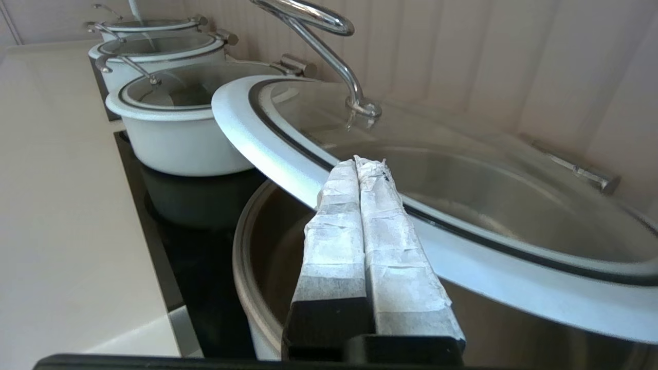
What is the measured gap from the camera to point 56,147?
679 mm

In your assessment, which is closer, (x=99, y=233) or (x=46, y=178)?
(x=99, y=233)

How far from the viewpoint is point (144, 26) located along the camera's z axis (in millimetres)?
1142

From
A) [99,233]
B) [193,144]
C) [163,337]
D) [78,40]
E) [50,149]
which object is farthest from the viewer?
[78,40]

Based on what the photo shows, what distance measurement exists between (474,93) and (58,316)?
56.1 cm

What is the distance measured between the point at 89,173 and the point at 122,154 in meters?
0.07

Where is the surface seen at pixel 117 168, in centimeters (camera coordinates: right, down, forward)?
(-38.7, -3.3, 59.6)

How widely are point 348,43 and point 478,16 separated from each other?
0.927 ft

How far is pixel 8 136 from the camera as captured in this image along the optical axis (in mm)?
714

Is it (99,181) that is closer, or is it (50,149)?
(99,181)

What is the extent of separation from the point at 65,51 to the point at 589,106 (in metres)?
1.77

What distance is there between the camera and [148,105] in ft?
1.72

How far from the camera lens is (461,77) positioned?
0.45 meters

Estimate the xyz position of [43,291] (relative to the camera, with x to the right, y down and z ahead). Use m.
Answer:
(-0.330, 0.121, 0.376)

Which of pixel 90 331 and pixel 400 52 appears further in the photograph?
pixel 400 52

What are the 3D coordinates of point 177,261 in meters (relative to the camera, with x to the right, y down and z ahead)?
(-0.187, 0.092, 0.403)

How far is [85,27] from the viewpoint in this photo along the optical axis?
1.42 meters

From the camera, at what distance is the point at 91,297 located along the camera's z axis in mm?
364

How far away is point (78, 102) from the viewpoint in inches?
35.34

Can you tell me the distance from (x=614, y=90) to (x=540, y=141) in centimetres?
8.8

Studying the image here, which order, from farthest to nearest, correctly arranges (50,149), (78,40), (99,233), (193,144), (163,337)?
(78,40) → (50,149) → (193,144) → (99,233) → (163,337)

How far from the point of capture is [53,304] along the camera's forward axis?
360mm

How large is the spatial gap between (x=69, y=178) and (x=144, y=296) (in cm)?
36.5
